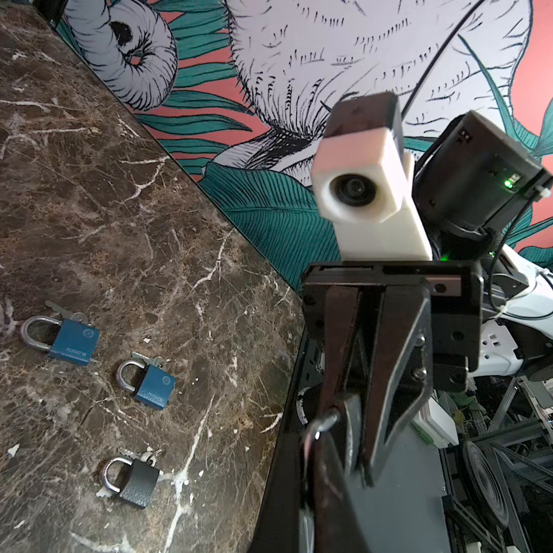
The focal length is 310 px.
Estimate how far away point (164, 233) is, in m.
0.50
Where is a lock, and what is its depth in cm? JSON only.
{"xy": [76, 339], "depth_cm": 31.7}
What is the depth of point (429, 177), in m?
0.22
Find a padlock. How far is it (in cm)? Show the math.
Location: (138, 488)
Edge pixels: (103, 466), (154, 489)
Size in the image = √((154 − 103)² + (489 − 466)²) = 56 px
Actual size ≈ 5.1 cm
Distance = focal length × actual size / size in the image = 310 × 5.1 / 56 = 28.2 cm
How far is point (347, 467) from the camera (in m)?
0.11
